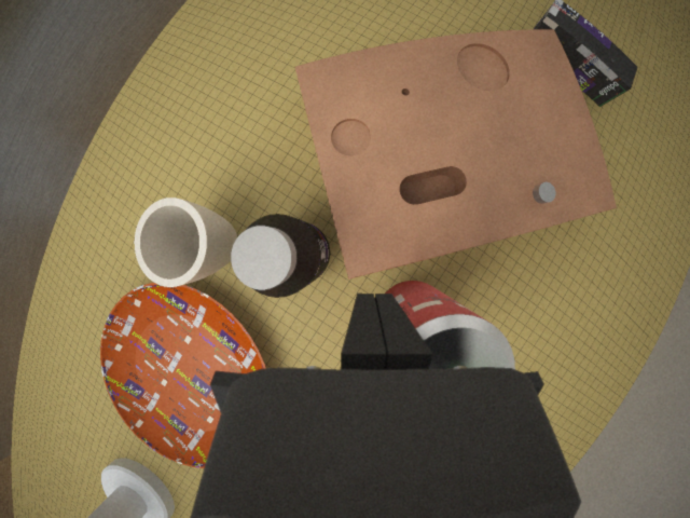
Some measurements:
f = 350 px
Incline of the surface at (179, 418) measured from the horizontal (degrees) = 0
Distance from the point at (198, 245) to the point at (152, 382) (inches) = 5
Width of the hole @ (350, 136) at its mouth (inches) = 1
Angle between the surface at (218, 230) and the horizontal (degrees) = 87
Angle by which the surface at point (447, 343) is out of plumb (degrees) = 90
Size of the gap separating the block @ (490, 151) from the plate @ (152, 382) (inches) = 3
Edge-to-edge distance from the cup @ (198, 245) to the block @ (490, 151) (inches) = 3
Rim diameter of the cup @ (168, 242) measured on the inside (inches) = 2
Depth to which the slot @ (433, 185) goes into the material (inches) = 1
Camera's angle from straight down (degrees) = 4
